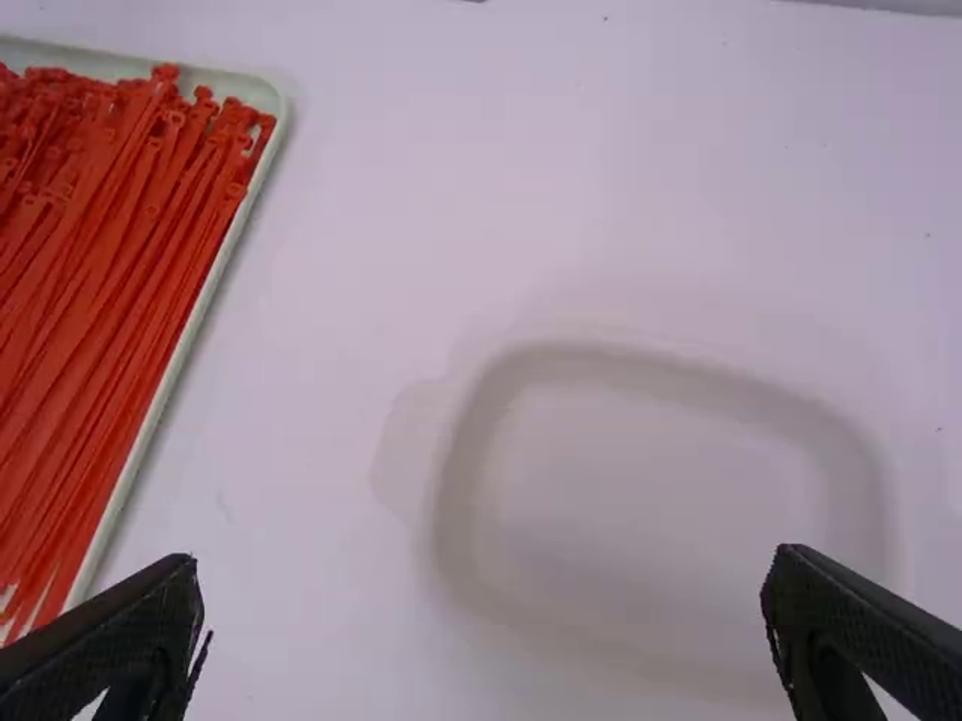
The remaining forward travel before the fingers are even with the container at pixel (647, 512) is 15 cm.
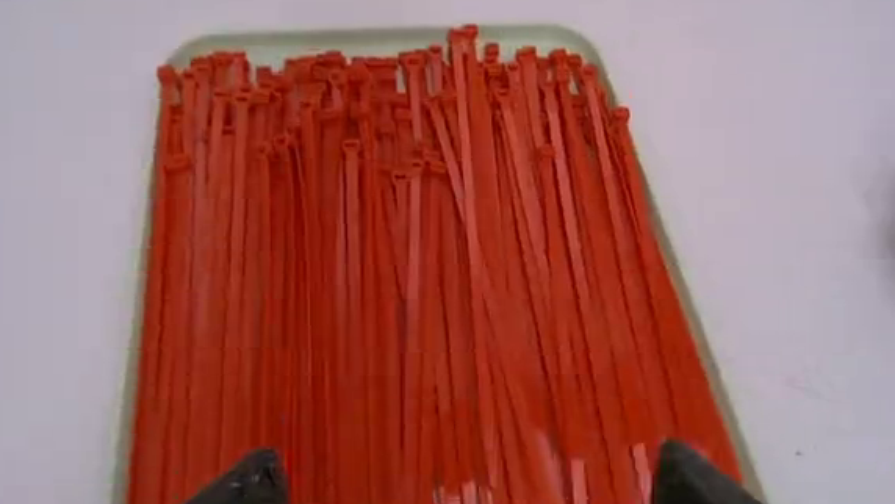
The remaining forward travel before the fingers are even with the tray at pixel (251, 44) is 32 cm.
